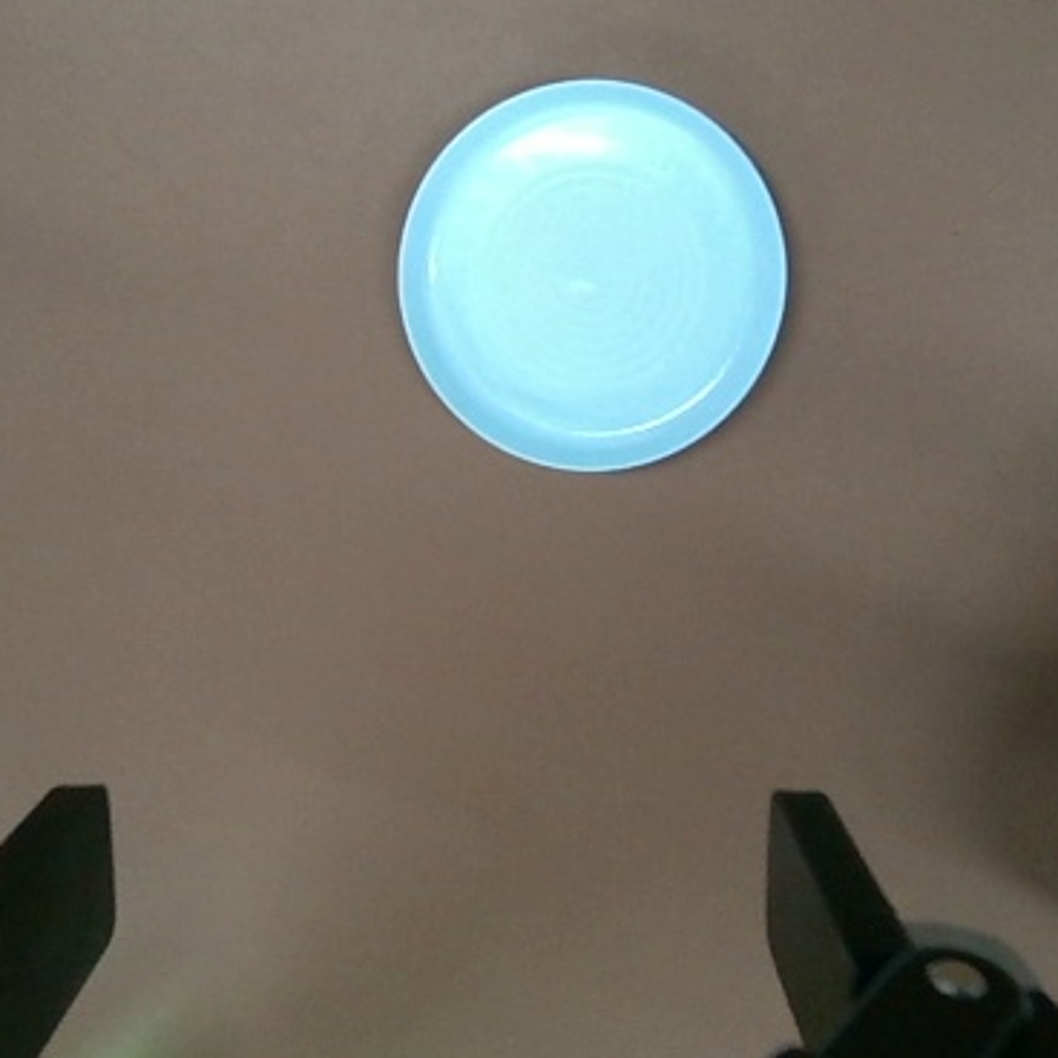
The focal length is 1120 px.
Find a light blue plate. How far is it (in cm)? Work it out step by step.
Location: (593, 260)
Edge pixels: (593, 81), (593, 470)
Size in the image = 470 - 81 = 389 px
True size ≈ 18.5 cm
Distance = focal length * true size / size in the image = 1120 * 18.5 / 389 = 53.3 cm
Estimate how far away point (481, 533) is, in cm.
58.3
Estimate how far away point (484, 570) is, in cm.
58.7
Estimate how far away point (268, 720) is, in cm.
62.7
